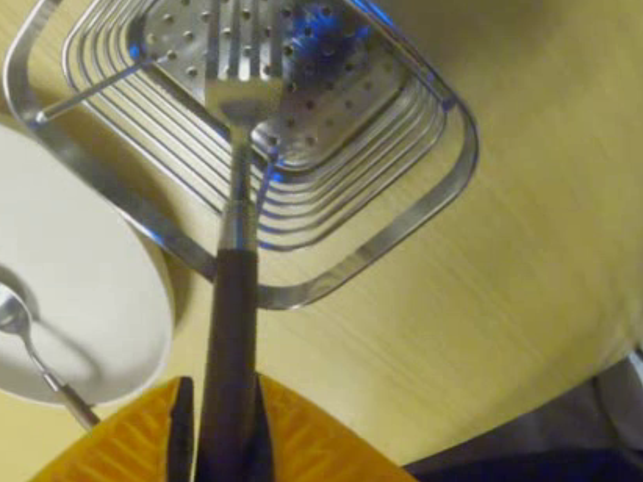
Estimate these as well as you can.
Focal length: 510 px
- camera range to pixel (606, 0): 6.5 inches
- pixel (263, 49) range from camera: 7.1 inches
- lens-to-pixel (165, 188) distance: 8.6 inches
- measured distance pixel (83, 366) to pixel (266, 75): 8.6 inches
